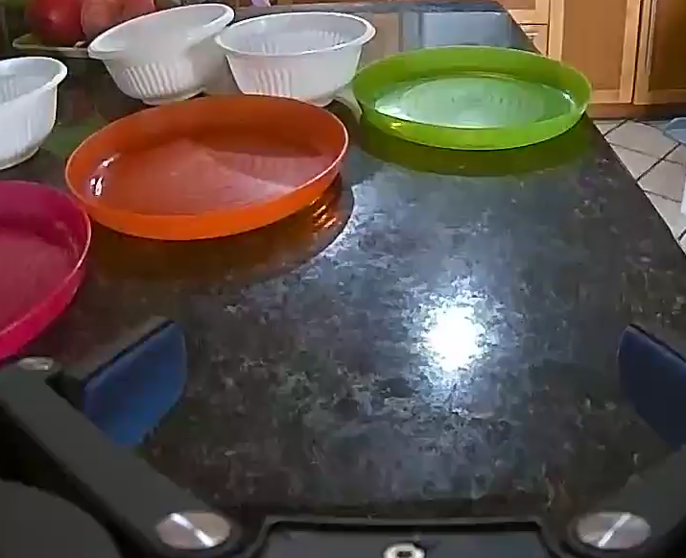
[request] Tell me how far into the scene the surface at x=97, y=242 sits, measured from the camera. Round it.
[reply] 0.40 m
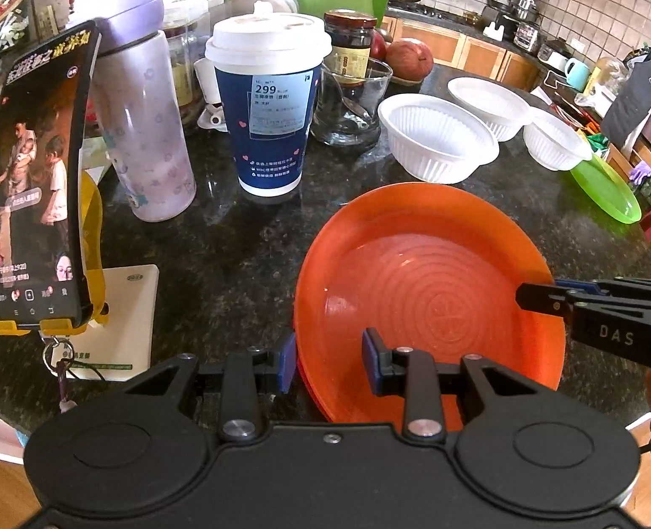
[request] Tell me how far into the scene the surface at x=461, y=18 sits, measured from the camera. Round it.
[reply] 2.07 m
